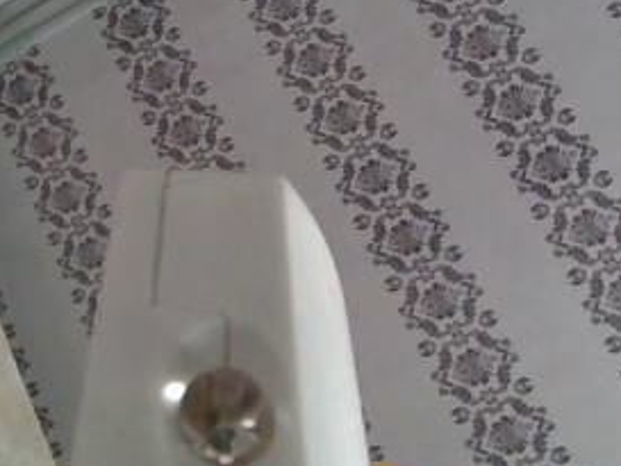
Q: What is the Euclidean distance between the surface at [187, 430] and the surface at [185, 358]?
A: 0.2 inches.
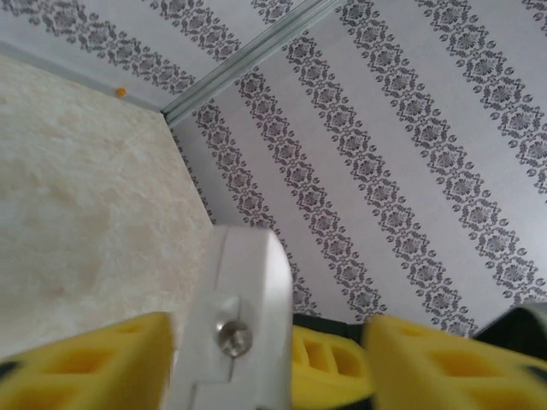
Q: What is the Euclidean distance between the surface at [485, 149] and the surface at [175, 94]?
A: 26.4 inches.
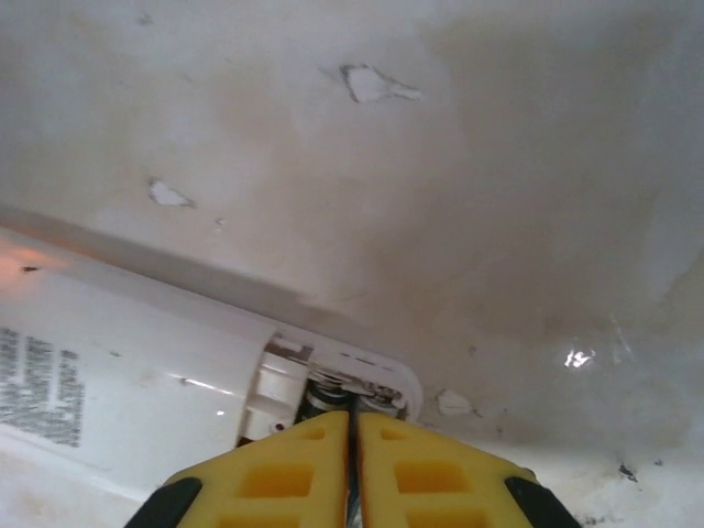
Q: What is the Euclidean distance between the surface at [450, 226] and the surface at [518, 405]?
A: 1.7 inches.
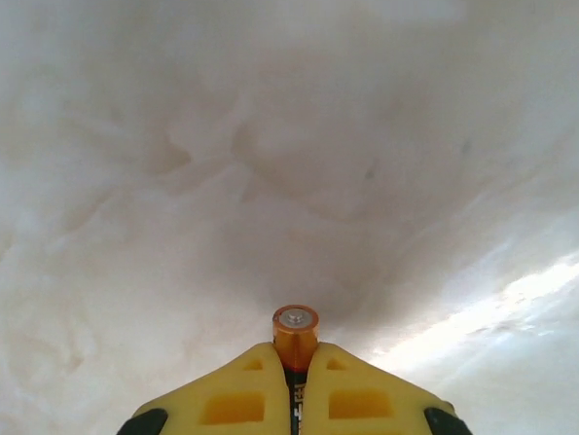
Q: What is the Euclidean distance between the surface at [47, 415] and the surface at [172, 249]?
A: 3.9 inches.
